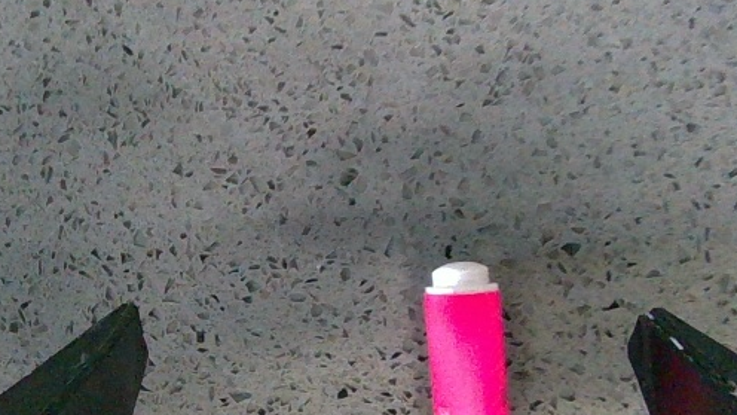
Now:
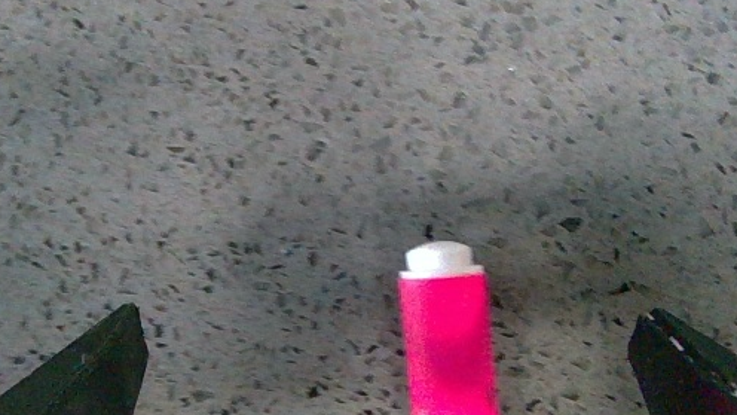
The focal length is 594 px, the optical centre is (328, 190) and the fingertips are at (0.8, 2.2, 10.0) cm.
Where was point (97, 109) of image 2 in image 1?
[144, 130]
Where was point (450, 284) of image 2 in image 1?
[470, 300]
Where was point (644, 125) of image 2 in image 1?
[633, 165]
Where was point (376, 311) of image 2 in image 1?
[401, 322]
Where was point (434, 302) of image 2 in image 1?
[455, 315]
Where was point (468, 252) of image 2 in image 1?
[486, 271]
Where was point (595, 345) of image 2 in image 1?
[590, 354]
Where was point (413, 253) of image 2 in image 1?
[438, 271]
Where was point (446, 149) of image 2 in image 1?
[465, 180]
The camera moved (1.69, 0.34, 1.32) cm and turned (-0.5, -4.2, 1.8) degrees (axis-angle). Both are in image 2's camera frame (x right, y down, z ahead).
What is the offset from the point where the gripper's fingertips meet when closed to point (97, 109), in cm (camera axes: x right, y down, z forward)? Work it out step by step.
In image 1: (144, 130)
Lens distortion: small
With the camera's turn undone = (144, 130) rotated by (0.5, 4.2, -1.8) degrees = (189, 131)
Parallax in x = 189 - 97 = 92 px
Pixels from centre = 189 - 328 = -139 px
Depth = (focal length × move right - pixels from centre × move ahead) / parallax = (594 × 1.69 - (-139) × 1.32) / 92 = (1003.86 - (-183.48)) / 92 = 1187.34 / 92 = 12.9 cm
Right of the camera = (x - centre x) × depth / focal length = (97 - 328) × 12.9 / 594 = -5.0 cm
Down from the camera = (y - centre y) × depth / focal length = (109 - 190) × 12.9 / 594 = -1.8 cm
From the fingertips = (right, down, depth) - fingertips = (-5.0, -1.8, 12.9) - (0.8, 2.2, 10.0) = (-5.8, -4.0, 2.9) cm
Would the fingertips close on that exact spot? no
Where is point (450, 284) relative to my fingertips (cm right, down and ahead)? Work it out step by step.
In image 1: (470, 300)
Lens distortion: small
With the camera's turn undone = (470, 300) rotated by (0.5, 4.2, -1.8) degrees = (520, 292)
Parallax in x = 520 - 450 = 70 px
Pixels from centre = 520 - 328 = 192 px
Depth = (focal length × move right - pixels from centre × move ahead) / parallax = (594 × 1.69 - 192 × 1.32) / 70 = (1003.86 - 253.44) / 70 = 750.42 / 70 = 10.7 cm
Right of the camera = (x - centre x) × depth / focal length = (450 - 328) × 10.7 / 594 = 2.2 cm
Down from the camera = (y - centre y) × depth / focal length = (284 - 190) × 10.7 / 594 = 1.7 cm
From the fingertips = (right, down, depth) - fingertips = (2.2, 1.7, 10.7) - (0.8, 2.2, 10.0) = (1.4, -0.5, 0.7) cm
Would the fingertips close on that exact spot? maybe
